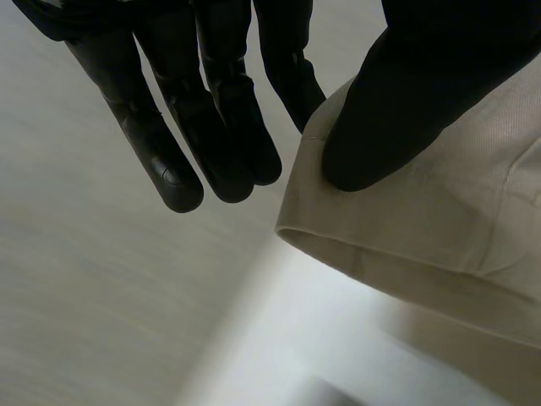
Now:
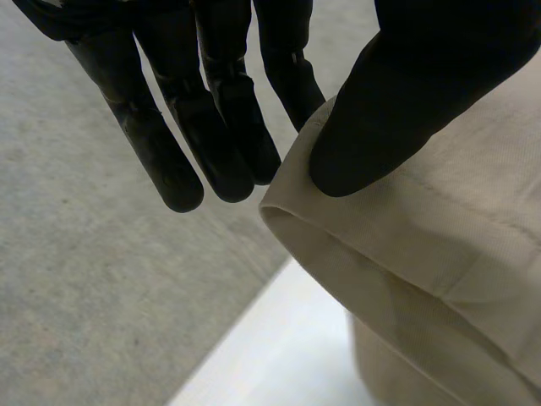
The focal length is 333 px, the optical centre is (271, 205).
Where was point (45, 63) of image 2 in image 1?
[59, 64]
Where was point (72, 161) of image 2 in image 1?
[106, 149]
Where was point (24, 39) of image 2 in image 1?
[36, 45]
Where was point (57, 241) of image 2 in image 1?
[113, 217]
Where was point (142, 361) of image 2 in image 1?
[201, 297]
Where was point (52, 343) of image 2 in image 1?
[132, 295]
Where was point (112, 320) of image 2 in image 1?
[172, 270]
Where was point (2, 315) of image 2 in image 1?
[90, 280]
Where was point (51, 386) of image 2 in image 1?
[141, 325]
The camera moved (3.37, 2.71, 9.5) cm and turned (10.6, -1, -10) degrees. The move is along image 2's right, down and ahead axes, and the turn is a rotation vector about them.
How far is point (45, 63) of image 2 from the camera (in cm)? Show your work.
Match in image 1: (59, 64)
Lens distortion: small
Without the rotation = (59, 64) rotated by (-10.6, 1, 10) degrees = (101, 102)
Shift in x = 101 - 45 = 56 px
Pixels from centre = 101 - 271 = -170 px
Depth = (focal length · move right - pixels from centre · move ahead) / shift = (333 · 3.37 - (-170) · 9.5) / 56 = (1122.21 - (-1615)) / 56 = 2737.21 / 56 = 48.9 cm
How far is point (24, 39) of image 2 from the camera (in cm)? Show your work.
Match in image 1: (36, 45)
Lens distortion: small
Without the rotation = (36, 45) rotated by (-10.6, 1, 10) degrees = (85, 83)
Shift in x = 85 - 24 = 61 px
Pixels from centre = 85 - 271 = -186 px
Depth = (focal length · move right - pixels from centre · move ahead) / shift = (333 · 3.37 - (-186) · 9.5) / 61 = (1122.21 - (-1767)) / 61 = 2889.21 / 61 = 47.4 cm
